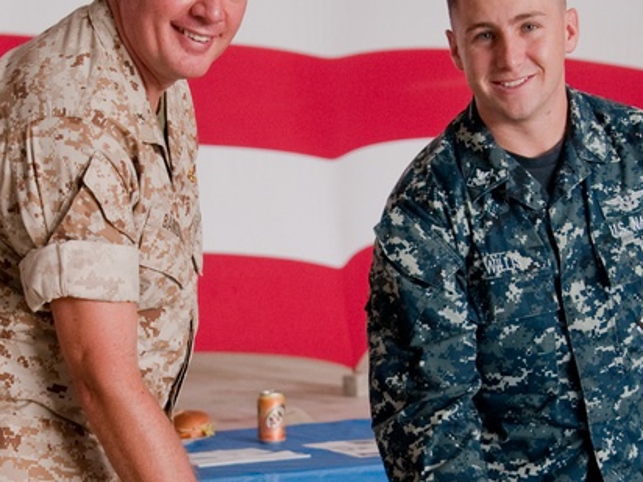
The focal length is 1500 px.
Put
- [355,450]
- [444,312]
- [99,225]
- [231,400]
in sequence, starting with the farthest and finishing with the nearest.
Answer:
[231,400] → [355,450] → [444,312] → [99,225]

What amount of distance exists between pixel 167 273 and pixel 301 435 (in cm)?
236

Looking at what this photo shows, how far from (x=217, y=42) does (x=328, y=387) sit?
27.2ft

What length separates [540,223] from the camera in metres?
2.03

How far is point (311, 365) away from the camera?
37.2ft

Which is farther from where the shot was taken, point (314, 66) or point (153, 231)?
point (314, 66)

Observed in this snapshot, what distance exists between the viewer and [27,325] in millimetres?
1653

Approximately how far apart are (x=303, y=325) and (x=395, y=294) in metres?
4.97

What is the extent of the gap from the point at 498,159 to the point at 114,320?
0.70 metres

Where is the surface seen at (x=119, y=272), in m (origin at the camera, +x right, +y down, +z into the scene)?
(-0.21, 0.03, 1.56)

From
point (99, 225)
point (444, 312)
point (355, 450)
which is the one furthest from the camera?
point (355, 450)

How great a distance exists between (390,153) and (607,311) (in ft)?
17.5

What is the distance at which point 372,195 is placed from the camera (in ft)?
23.7

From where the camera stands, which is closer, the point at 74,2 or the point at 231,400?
the point at 74,2

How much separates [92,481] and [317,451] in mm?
2073

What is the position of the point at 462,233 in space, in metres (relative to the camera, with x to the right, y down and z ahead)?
(0.19, -0.01, 2.02)

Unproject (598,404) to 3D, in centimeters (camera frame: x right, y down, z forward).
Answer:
(37, 22, 202)

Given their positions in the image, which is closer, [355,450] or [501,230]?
[501,230]

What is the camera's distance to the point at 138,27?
169 cm

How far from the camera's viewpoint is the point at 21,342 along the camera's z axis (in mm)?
1651

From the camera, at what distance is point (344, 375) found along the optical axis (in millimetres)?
9745

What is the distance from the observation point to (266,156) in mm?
6863

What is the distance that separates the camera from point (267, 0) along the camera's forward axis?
6913 millimetres
